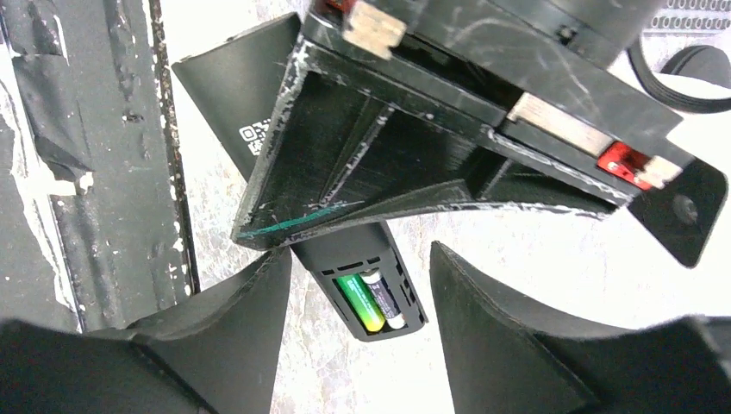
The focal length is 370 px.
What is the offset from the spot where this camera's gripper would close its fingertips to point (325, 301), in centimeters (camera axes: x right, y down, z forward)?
(-2.8, 5.5, 13.7)

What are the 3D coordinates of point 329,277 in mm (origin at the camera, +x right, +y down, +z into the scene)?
(-14, 29, 154)

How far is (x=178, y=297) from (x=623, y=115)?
25.0cm

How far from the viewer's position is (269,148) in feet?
0.330

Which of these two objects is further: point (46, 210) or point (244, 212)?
point (46, 210)

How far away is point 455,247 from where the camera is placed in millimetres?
324

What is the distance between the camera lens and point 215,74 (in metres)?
0.109

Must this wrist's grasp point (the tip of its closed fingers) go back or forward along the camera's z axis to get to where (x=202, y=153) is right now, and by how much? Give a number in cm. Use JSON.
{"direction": "forward", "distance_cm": 7.1}

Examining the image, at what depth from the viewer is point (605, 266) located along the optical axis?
16.80 inches

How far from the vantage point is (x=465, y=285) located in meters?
0.098

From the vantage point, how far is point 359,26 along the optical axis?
68 mm

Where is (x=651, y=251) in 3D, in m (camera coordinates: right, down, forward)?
(0.356, 0.054, 0.457)

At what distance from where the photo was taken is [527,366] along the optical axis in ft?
0.200

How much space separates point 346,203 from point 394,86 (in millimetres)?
49

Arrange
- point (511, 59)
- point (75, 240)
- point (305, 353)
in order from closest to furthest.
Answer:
1. point (511, 59)
2. point (75, 240)
3. point (305, 353)

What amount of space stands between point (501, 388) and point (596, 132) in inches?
2.47

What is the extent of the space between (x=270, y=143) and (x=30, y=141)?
0.165 metres

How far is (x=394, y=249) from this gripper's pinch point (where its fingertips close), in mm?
14

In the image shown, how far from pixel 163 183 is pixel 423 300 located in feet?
0.734

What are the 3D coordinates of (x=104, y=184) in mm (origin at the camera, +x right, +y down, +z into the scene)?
(-143, -13, 204)

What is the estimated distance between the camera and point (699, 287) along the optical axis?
0.541 metres

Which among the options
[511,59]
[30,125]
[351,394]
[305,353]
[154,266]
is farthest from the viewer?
[351,394]

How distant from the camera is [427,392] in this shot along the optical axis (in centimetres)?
36.6

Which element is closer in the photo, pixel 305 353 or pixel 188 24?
pixel 188 24

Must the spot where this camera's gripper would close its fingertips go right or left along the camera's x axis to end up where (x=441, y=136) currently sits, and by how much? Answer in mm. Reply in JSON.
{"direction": "right", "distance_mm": 23}

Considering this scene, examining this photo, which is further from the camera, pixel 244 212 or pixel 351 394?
pixel 351 394

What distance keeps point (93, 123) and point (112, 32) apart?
48 mm
